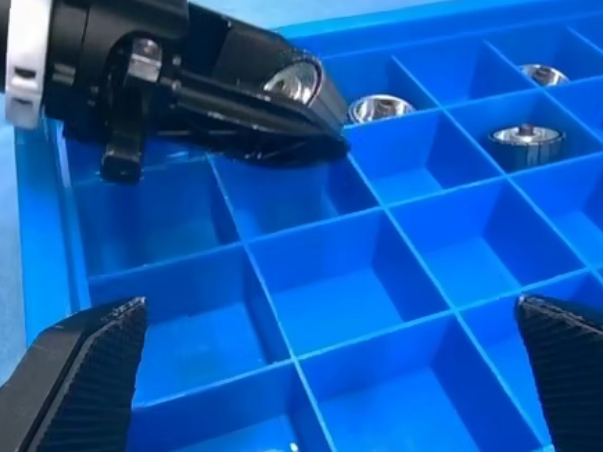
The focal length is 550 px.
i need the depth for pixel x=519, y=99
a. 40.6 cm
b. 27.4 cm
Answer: b
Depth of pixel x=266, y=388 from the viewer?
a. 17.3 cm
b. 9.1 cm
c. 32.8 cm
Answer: a
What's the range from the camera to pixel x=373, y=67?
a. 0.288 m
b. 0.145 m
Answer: a
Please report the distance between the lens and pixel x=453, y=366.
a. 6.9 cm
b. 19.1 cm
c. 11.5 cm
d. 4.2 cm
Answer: b
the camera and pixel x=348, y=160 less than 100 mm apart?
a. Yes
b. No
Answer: b
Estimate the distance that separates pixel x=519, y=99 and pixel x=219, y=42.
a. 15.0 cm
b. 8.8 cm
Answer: a
